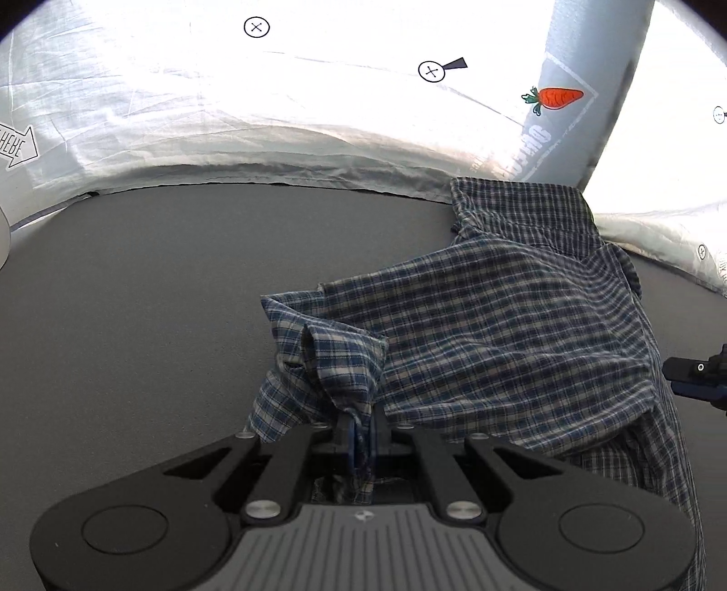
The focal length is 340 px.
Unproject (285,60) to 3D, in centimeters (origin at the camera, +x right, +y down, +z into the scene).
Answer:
(-8.0, -28.7, 26.8)

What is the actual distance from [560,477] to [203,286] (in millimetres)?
284

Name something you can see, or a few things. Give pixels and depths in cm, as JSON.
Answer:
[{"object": "white backdrop sheet", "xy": [227, 114], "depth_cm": 32.5}, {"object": "dark grey table", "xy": [136, 296], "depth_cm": 25.7}]

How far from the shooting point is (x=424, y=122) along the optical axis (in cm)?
32.9

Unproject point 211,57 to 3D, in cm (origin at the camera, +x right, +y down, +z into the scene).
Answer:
(-16.5, -30.3, 25.6)

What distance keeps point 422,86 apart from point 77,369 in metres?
0.430

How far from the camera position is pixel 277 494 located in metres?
0.064

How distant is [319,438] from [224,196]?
344mm

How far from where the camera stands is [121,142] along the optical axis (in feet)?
1.038

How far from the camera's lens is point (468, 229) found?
0.301 metres

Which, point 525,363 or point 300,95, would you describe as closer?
point 525,363

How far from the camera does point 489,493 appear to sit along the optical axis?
0.071m

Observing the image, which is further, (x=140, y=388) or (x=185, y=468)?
(x=140, y=388)

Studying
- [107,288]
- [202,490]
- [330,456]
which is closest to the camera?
[202,490]

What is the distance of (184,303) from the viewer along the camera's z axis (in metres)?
0.257

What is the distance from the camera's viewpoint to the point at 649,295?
0.334 metres

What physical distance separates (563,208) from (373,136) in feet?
0.792

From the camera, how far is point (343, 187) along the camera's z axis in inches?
14.47
